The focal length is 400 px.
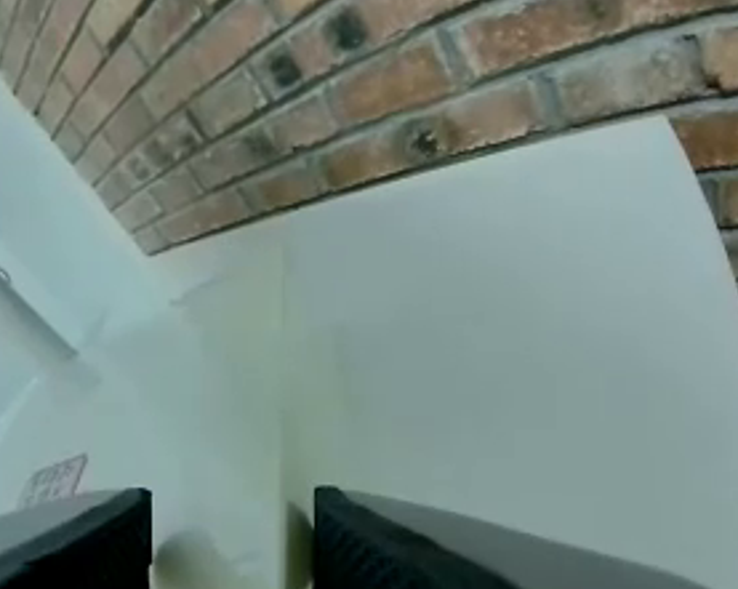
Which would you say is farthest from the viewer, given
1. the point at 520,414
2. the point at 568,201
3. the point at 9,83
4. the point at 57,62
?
the point at 9,83

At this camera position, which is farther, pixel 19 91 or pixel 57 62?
pixel 19 91

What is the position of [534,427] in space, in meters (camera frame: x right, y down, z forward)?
(0.088, 0.068, 0.213)

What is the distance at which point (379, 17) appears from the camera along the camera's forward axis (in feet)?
1.06

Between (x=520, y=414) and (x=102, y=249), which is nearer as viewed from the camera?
(x=520, y=414)

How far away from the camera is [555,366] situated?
230 mm

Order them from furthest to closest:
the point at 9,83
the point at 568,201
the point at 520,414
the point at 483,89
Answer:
the point at 9,83 > the point at 483,89 > the point at 568,201 > the point at 520,414

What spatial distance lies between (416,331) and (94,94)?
22.86 inches

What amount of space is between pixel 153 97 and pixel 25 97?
1.213 feet

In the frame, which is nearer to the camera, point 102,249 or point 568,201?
point 568,201

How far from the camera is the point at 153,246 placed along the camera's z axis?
2.352 feet

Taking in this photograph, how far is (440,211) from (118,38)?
1.487 ft

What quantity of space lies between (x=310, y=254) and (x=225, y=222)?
234 millimetres

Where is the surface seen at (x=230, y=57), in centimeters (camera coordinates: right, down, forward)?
(-13.6, -26.4, 38.5)

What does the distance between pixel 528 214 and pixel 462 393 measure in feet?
0.49

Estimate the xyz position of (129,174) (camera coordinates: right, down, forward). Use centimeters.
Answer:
(-39.7, -21.2, 58.4)

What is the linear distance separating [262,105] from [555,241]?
12.93 inches

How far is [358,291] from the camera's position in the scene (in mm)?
351

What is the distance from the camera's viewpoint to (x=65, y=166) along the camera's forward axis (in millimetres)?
623

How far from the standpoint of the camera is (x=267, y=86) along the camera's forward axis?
400 millimetres

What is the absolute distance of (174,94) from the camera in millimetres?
440

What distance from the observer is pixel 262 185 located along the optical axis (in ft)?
1.66

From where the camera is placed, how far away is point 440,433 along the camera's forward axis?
0.23 metres
